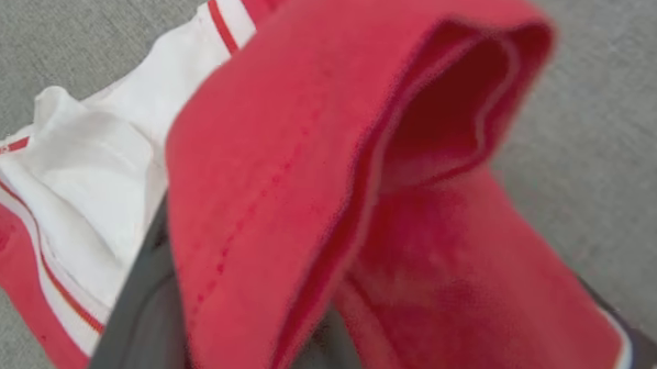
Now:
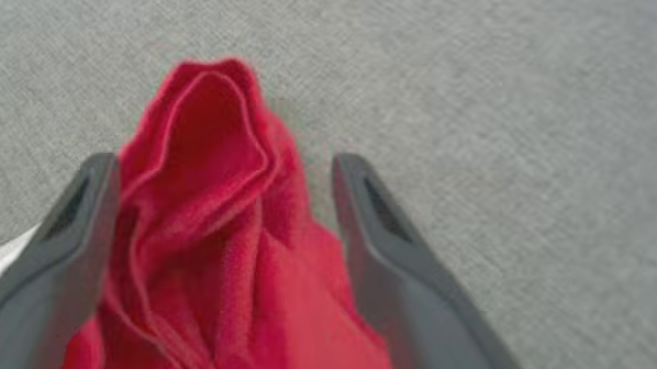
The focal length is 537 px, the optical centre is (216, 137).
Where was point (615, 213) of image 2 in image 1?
out of view
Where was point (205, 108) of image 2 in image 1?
moved
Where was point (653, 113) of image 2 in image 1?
out of view
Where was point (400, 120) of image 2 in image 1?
out of view
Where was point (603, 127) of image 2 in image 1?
out of view
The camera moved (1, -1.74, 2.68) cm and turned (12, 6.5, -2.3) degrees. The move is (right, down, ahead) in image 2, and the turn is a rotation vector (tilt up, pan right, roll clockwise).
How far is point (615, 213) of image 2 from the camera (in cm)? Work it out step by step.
Same point in image 1: out of view, so can't triangulate
Estimated depth ≈ 15.9 cm
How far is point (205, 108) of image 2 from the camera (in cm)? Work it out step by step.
Same point in image 1: it moved, so can't triangulate
Estimated depth ≈ 17.1 cm
